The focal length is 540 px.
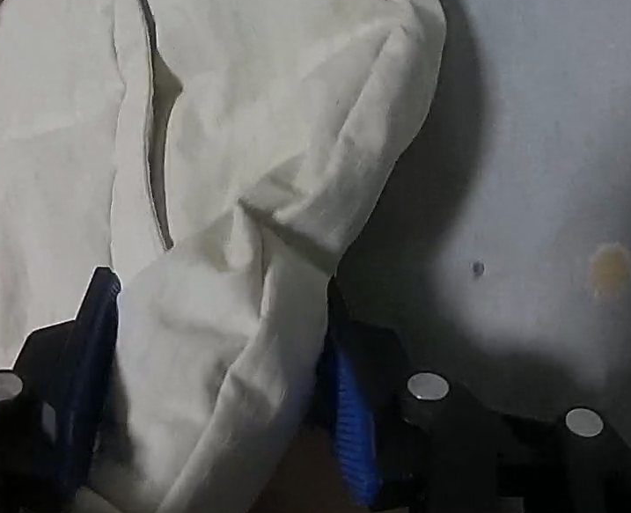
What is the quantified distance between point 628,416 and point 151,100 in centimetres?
14.7

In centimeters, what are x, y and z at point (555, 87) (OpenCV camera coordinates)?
(5.9, -3.7, 11.6)

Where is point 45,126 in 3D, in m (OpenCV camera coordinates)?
(-0.100, -0.047, 0.179)

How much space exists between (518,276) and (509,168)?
0.025 metres

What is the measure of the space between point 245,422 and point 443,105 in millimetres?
89

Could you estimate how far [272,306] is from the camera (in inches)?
3.60

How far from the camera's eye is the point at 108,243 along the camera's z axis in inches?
5.86

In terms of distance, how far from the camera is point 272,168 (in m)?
0.115

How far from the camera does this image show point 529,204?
12.0 centimetres

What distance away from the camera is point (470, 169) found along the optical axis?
0.415 feet

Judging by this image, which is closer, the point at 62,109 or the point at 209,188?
the point at 209,188

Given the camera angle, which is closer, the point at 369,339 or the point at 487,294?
the point at 369,339

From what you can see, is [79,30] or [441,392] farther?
[79,30]

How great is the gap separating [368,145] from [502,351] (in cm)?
6.0

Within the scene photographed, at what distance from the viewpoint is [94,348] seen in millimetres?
89

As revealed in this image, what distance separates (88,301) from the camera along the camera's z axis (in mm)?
99

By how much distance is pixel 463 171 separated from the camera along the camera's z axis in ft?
0.418

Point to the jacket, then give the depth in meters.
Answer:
[146,37], 0.138 meters
